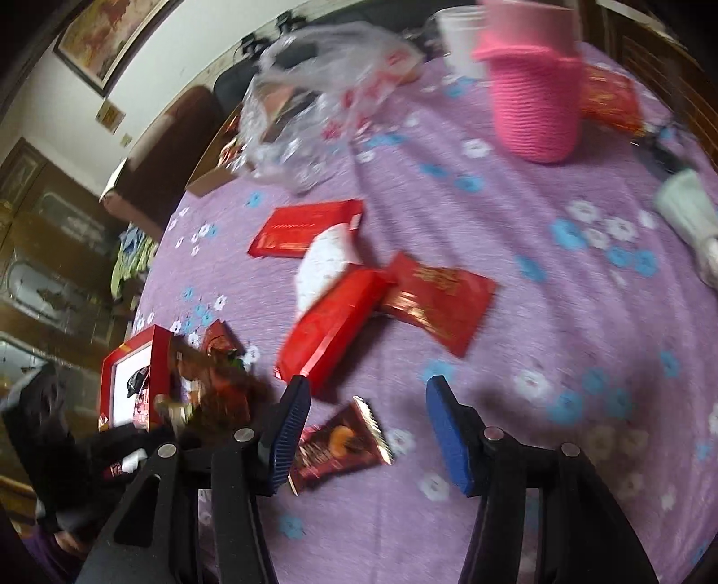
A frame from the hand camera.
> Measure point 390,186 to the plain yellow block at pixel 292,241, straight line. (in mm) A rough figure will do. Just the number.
no plain yellow block in view
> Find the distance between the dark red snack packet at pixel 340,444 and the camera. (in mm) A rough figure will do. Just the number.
159
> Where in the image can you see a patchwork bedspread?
not visible
